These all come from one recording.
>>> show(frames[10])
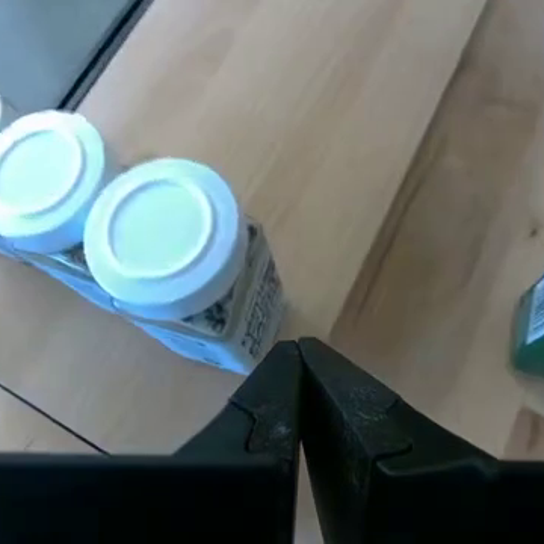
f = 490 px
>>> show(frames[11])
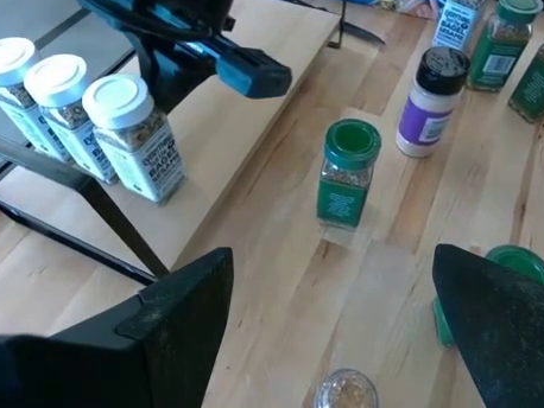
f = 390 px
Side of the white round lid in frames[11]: left.
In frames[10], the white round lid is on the left.
